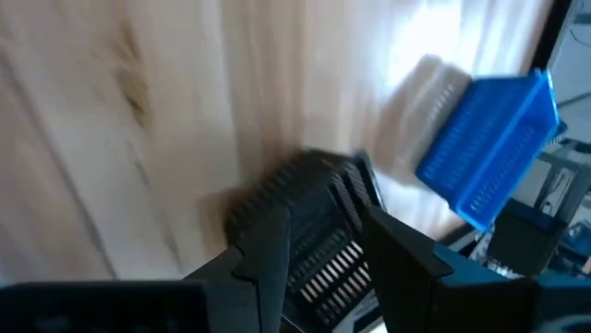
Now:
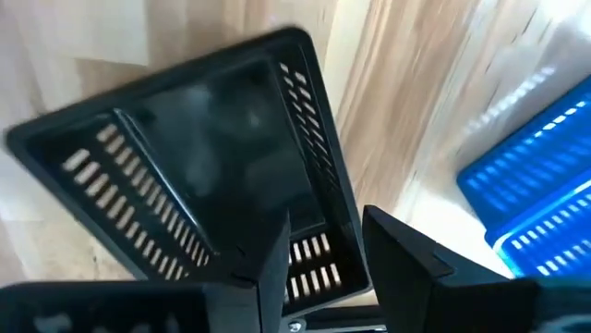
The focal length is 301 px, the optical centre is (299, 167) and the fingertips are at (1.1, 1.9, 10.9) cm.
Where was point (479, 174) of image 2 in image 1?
[429, 167]
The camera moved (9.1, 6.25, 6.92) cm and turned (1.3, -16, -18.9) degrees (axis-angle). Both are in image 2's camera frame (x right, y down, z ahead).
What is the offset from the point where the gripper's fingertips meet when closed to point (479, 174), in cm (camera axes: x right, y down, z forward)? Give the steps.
Match in image 1: (429, 167)
Lens distortion: small
Corrected for the turn = (429, 167) rotated by (-1.3, 16, 18.9) degrees = (534, 240)
Disparity in y = 240 − 174 = 66 px
Pixels from centre = 240 − 167 = 73 px
Depth = (focal length × move down − pixels from centre × move ahead) ÷ disparity = (301 × 6.25 − 73 × 6.92) ÷ 66 = (1881.25 − 505.16) ÷ 66 = 1376.09 ÷ 66 = 20.8 cm
Right of the camera ≈ 12.6 cm
Down from the camera ≈ 0.5 cm
Offset = (right, down, depth) − fingertips = (12.6, 0.5, 20.8) − (1.1, 1.9, 10.9) = (11.5, -1.4, 9.9) cm
Between the fingers? no
